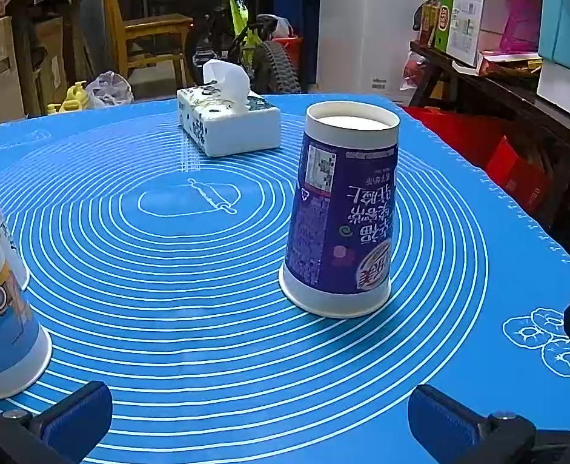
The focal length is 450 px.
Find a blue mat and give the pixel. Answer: (x=201, y=342)
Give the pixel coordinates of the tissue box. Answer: (x=229, y=124)
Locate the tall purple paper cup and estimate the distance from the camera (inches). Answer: (x=344, y=213), 10.3 inches
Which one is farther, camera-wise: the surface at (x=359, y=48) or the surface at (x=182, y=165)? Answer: surface at (x=359, y=48)
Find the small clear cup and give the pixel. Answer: small clear cup not visible
